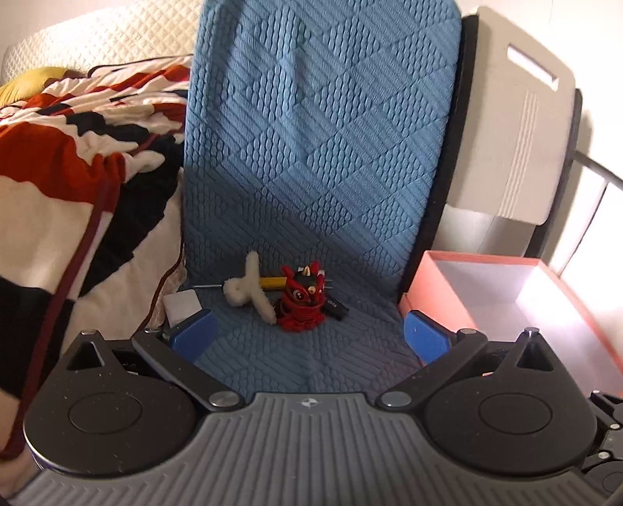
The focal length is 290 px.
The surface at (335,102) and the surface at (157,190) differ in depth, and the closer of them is the surface at (335,102).
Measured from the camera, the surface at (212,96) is 0.303 m away.
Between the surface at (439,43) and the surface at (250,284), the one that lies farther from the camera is the surface at (250,284).
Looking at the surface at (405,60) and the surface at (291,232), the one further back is the surface at (291,232).
